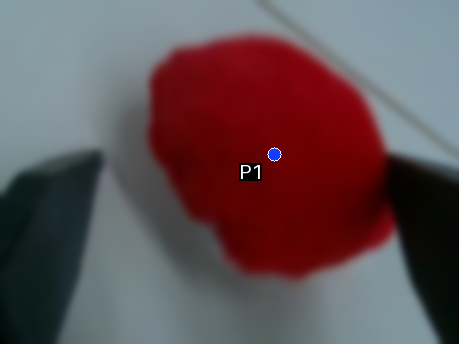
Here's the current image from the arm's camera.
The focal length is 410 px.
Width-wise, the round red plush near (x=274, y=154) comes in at 5.0 cm.
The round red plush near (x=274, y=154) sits 8.6 cm from the camera.
